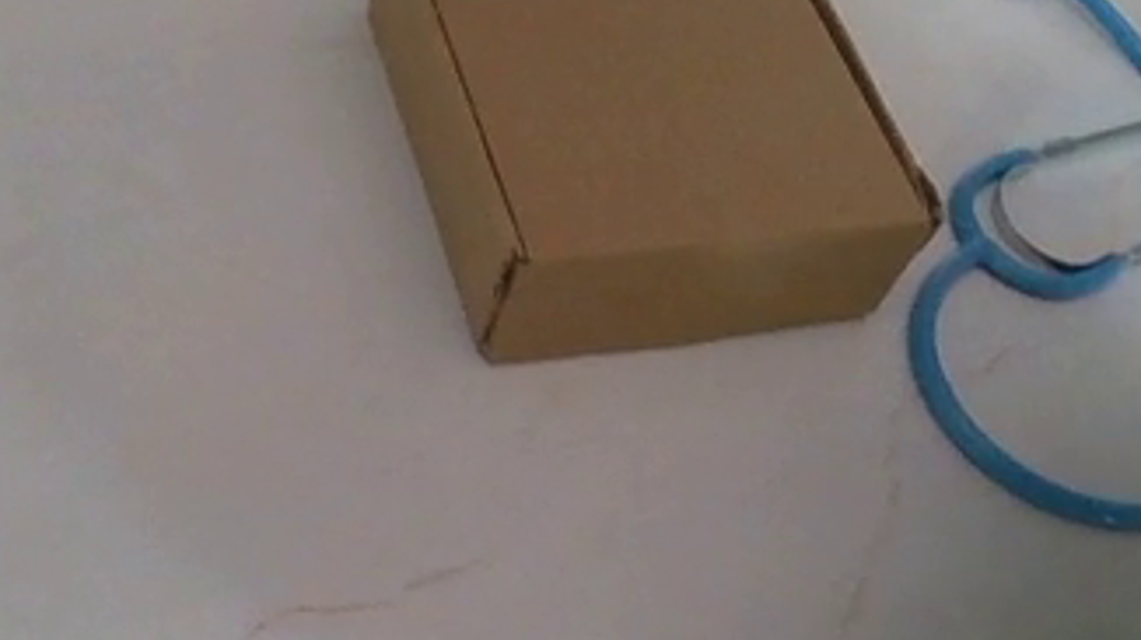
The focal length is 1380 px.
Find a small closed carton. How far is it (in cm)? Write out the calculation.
Pixel: (652, 120)
Endpoints: (409, 143), (874, 81)
Apparent size = sqrt((874 - 409)^2 + (143 - 81)^2) = 469 px
True size ≈ 16.4 cm
Distance = focal length * true size / apparent size = 1380 * 16.4 / 469 = 48.3 cm
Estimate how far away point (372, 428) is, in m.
0.42
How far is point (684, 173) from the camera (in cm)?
43.6
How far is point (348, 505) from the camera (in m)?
0.41
